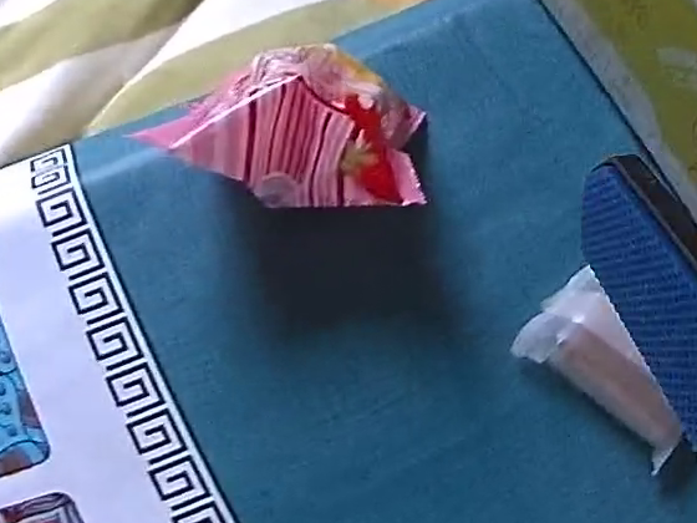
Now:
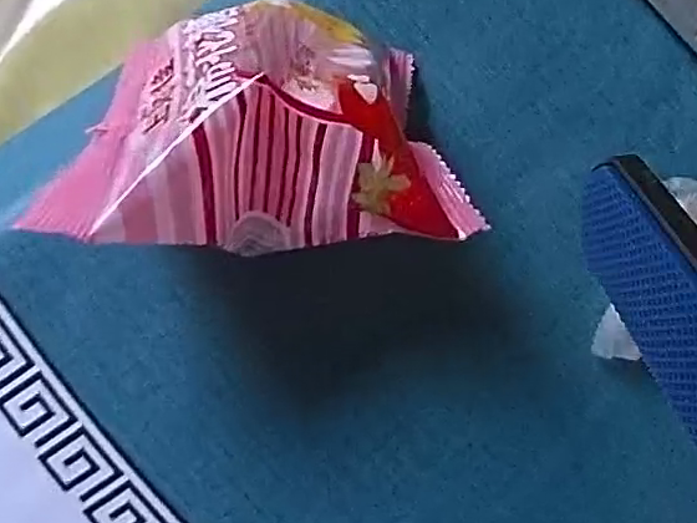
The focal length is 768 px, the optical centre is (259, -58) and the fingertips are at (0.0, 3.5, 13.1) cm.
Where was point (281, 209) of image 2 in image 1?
[296, 169]
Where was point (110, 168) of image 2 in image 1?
[195, 123]
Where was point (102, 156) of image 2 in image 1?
[192, 118]
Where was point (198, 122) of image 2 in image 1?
[253, 97]
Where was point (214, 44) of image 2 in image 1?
[278, 60]
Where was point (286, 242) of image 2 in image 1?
[297, 200]
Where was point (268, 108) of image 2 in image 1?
[299, 97]
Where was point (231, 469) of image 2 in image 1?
[220, 370]
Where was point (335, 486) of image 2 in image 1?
[291, 402]
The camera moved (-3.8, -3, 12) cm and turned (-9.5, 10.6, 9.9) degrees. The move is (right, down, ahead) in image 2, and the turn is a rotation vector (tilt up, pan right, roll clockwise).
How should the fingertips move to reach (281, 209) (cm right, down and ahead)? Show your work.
In image 1: (296, 169)
Lens distortion: small
With the camera's turn undone = (296, 169) rotated by (9.5, -10.6, -9.9) degrees = (182, 39)
Disparity in y = 39 − 209 = -170 px
Pixels from centre = 39 − (-58) = 97 px
Depth = (focal length × move down − pixels from centre × move ahead) / disparity = (768 × (-3) − 97 × 12) / (-170) = (-2304 − 1164) / (-170) = -3468 / (-170) = 20.4 cm
Right of the camera ≈ 0.6 cm
Down from the camera ≈ 7.4 cm
Offset = (right, down, depth) − fingertips = (0.6, 7.4, 20.4) − (0.0, 3.5, 13.1) = (0.6, 3.9, 7.3) cm
Between the fingers? no
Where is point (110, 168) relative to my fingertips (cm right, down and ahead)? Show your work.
In image 1: (195, 123)
Lens distortion: small
With the camera's turn undone = (195, 123) rotated by (9.5, -10.6, -9.9) degrees = (74, 17)
Disparity in y = 17 − 168 = -151 px
Pixels from centre = 17 − (-58) = 75 px
Depth = (focal length × move down − pixels from centre × move ahead) / disparity = (768 × (-3) − 75 × 12) / (-151) = (-2304 − 900) / (-151) = -3204 / (-151) = 21.2 cm
Right of the camera ≈ -4.3 cm
Down from the camera ≈ 6.5 cm
Offset = (right, down, depth) − fingertips = (-4.3, 6.5, 21.2) − (0.0, 3.5, 13.1) = (-4.3, 3.0, 8.1) cm
Between the fingers? no
